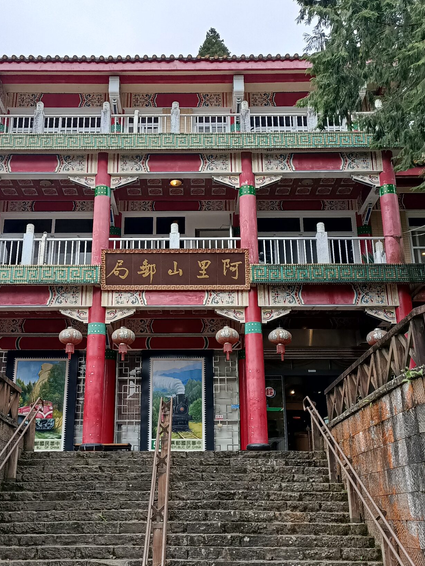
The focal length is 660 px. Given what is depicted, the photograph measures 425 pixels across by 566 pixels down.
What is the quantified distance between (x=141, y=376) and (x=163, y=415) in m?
7.30

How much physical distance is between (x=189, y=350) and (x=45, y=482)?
7513 mm

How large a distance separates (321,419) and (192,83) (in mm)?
10531

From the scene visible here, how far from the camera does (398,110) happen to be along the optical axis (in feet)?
35.5

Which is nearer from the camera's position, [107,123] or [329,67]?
[329,67]

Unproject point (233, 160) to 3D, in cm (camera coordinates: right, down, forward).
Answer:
(51, -307, 1656)

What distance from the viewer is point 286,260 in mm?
16756

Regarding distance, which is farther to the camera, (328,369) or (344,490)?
(328,369)

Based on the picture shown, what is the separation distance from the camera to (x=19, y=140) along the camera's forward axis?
16116mm

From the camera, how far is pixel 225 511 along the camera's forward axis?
886cm

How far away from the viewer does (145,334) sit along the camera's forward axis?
17099mm

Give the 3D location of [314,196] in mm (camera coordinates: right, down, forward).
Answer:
(2777, -2364, 18246)

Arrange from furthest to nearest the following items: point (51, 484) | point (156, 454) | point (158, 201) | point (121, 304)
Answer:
point (158, 201)
point (121, 304)
point (51, 484)
point (156, 454)

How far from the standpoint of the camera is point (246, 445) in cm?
1468

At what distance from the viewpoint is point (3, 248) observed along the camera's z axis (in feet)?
53.4

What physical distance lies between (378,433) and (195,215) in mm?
10755

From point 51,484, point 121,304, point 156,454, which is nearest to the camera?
point 156,454

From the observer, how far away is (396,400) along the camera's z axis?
7.79m

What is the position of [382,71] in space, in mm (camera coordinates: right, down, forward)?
(2635, -3289, 10369)

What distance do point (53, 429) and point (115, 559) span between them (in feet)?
29.2

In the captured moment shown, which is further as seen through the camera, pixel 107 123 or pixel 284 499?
pixel 107 123

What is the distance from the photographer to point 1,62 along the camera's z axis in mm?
16966

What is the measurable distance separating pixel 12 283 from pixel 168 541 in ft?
28.5
